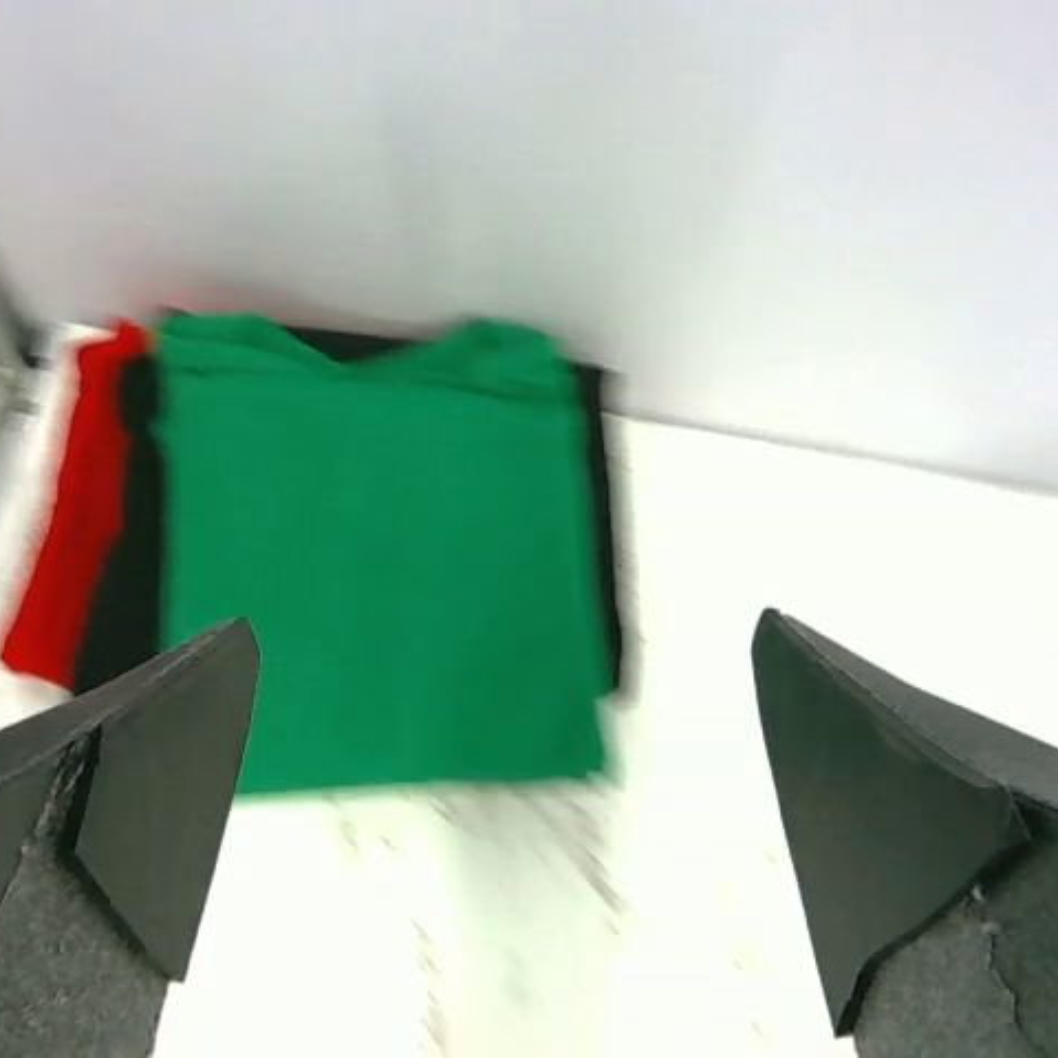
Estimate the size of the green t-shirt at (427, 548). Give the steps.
True size ~ 20.3 cm
Opposite edges: (165, 557), (593, 543)
Apparent size = sqrt((593 - 165)**2 + (557 - 543)**2) = 428 px
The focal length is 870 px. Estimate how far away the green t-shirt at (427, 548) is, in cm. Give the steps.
Distance = focal length * true size / apparent size = 870 * 20.3 / 428 = 41.3 cm
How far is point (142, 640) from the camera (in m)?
0.383
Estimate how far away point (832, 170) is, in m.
0.347
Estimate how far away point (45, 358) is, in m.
0.506
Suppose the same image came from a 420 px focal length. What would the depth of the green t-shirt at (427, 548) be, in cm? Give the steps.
Distance = focal length * true size / apparent size = 420 * 20.3 / 428 = 19.9 cm
